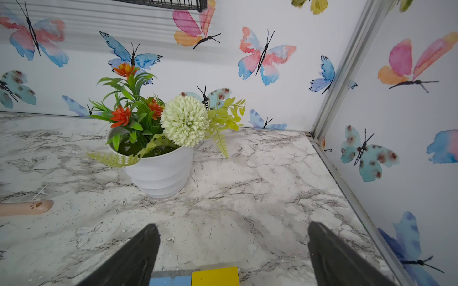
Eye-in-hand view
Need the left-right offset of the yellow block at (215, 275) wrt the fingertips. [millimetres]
Should be 21 millimetres left.
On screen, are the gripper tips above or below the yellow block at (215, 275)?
The gripper tips appear above the yellow block at (215, 275) in the picture.
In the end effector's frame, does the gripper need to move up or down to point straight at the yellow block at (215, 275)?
It's down.
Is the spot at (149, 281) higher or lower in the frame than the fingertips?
In the frame, the spot at (149, 281) appears lower than the fingertips.
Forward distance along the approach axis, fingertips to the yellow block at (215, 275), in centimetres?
5.2 centimetres or so.
